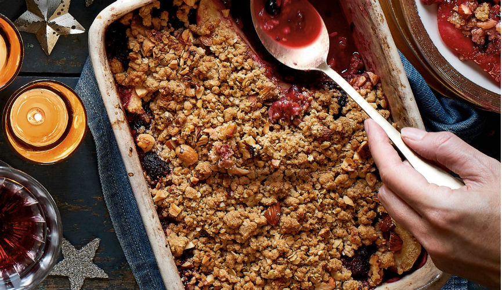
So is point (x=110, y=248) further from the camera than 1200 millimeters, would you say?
no
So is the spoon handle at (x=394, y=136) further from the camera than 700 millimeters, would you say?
no
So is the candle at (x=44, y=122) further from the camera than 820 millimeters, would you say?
no
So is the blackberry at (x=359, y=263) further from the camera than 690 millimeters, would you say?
no
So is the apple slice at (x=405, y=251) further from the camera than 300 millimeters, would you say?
yes
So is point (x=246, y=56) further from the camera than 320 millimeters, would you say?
yes
